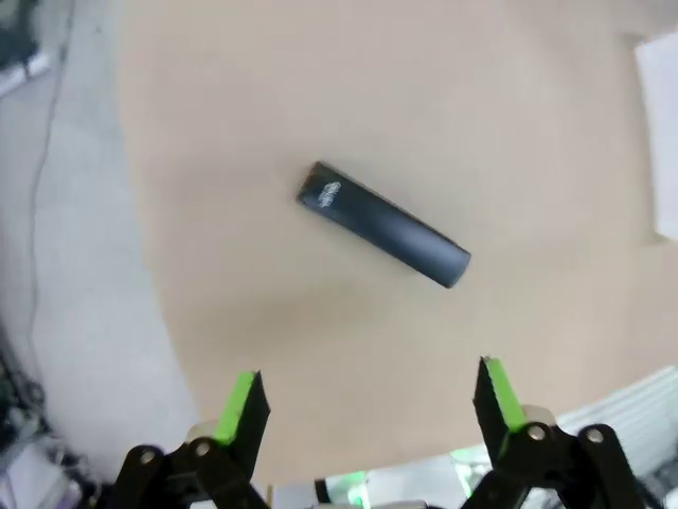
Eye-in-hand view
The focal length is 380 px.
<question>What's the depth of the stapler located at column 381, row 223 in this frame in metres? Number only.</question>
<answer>0.234</answer>
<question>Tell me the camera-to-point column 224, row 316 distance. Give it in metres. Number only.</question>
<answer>0.284</answer>
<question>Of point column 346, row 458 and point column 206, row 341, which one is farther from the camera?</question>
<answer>point column 346, row 458</answer>
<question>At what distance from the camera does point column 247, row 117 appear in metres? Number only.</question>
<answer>0.247</answer>
